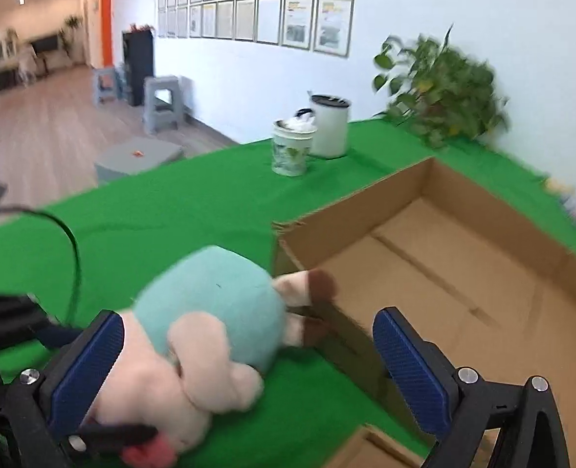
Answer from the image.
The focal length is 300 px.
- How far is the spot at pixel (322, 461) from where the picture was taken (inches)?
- 8.8in
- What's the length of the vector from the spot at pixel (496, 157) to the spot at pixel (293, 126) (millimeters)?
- 988mm
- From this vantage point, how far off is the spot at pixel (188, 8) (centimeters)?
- 225.4cm
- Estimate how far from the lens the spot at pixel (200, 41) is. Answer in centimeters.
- 231.2cm
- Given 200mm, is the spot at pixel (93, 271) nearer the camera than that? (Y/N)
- N
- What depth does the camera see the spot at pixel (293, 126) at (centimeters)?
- 58.3cm
